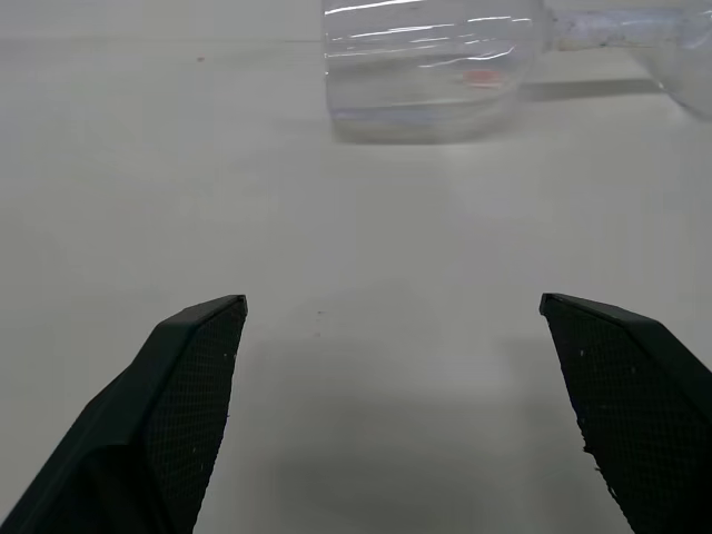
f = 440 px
**How far from the camera would you say the point at (694, 473) is, in metres? Answer in JSON.**
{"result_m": 0.061}

**Please report the distance between the lens and the point at (600, 347). Measure in metres. Answer in JSON.**
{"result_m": 0.080}

**distance from the point at (205, 342) to the point at (184, 456), in metres? Answer in JSON.**
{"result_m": 0.019}

**What's the camera's distance to the point at (668, 363), in metres? Answer in JSON.**
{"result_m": 0.066}

**Tell me how far it is between the point at (600, 347) and the point at (676, 368). Measure in metres. Answer in JSON.**
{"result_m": 0.015}

**distance camera the point at (122, 406)
Measure in metres. Answer in JSON.**
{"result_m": 0.061}

**How far is the point at (205, 342) from me, looking through this camera, in metres? Answer in JSON.**
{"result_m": 0.078}

